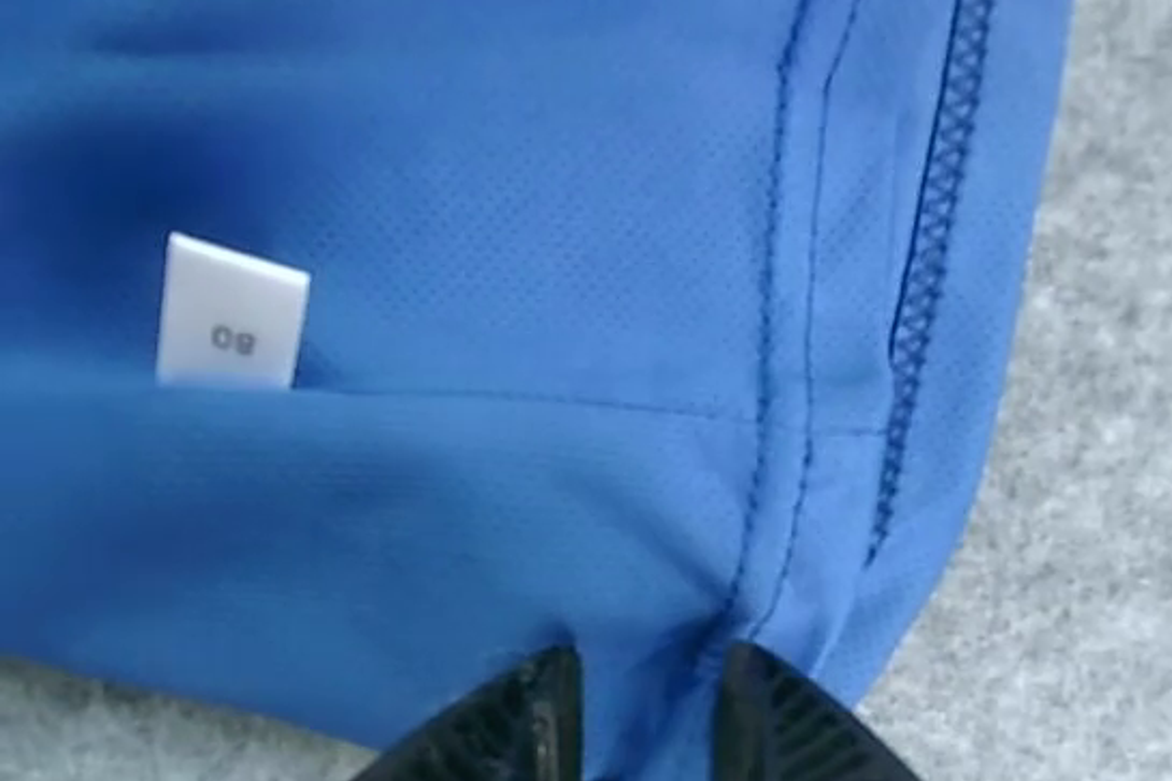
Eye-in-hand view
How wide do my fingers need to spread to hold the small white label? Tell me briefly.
From the image, the width of the small white label is estimated at 1.6cm.
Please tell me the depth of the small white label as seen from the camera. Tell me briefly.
The small white label is at a depth of 11.4cm.
